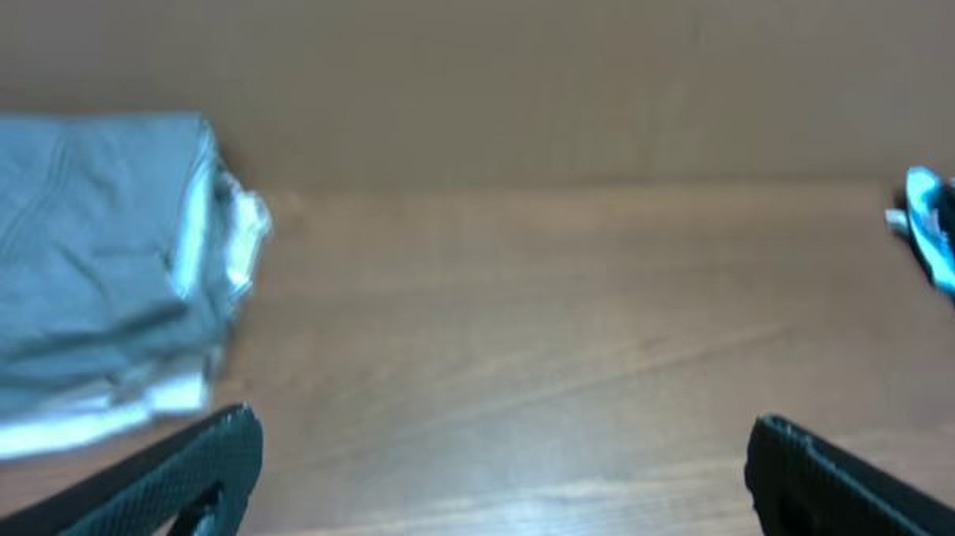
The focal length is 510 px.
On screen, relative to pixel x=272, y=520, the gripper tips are higher.
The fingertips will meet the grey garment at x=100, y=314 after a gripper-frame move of 26.6 cm left, 11.0 cm down and 20.9 cm forward.
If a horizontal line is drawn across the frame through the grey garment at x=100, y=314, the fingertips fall below it.
